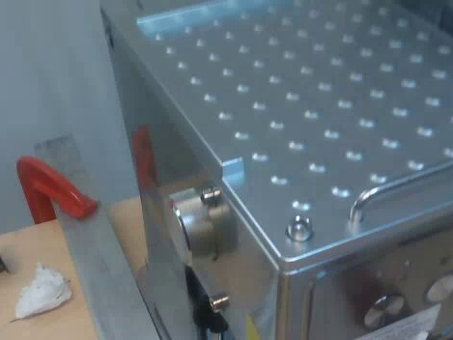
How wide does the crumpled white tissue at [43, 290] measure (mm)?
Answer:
About 39 mm across.
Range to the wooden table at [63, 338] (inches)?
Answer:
It's 23.1 in away.
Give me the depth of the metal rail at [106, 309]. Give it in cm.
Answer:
Roughly 54.8 cm.
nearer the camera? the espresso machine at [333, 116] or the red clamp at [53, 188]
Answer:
The nearer one is the espresso machine.
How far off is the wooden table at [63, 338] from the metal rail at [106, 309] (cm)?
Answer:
Roughly 7.1 cm.
